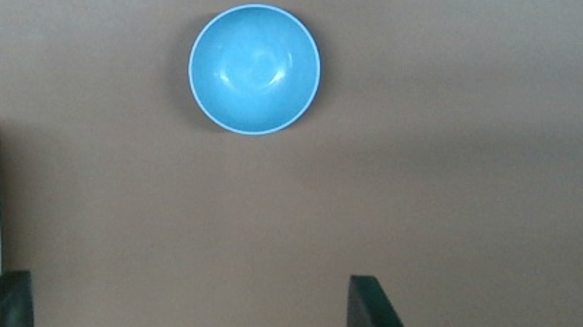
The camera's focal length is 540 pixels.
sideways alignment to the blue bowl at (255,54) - Right: 0.044 m
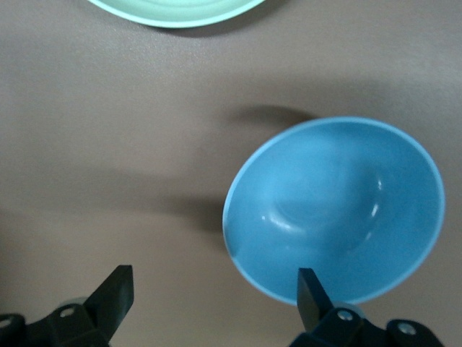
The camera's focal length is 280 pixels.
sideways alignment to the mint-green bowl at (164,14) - Left: 0.032 m
